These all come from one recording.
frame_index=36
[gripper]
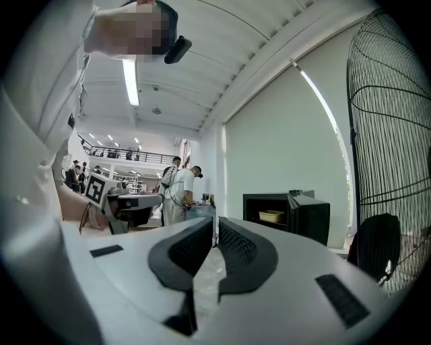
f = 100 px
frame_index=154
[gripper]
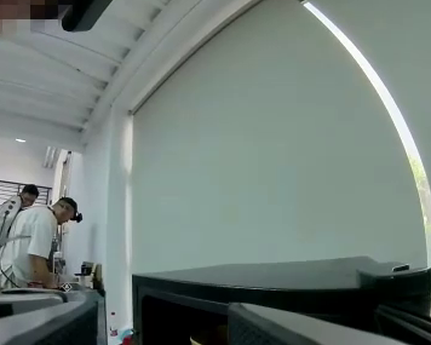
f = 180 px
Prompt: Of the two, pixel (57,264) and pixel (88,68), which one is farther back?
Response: Pixel (57,264)

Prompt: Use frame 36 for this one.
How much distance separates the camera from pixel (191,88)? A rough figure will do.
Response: About 5 feet

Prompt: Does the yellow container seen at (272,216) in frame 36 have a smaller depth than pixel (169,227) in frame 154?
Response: Yes

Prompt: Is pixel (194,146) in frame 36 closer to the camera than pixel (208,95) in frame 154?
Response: No

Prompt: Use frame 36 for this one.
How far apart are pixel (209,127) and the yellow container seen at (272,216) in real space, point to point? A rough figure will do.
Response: About 8 feet

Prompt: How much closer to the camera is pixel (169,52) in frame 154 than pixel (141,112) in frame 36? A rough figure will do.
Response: 2 feet

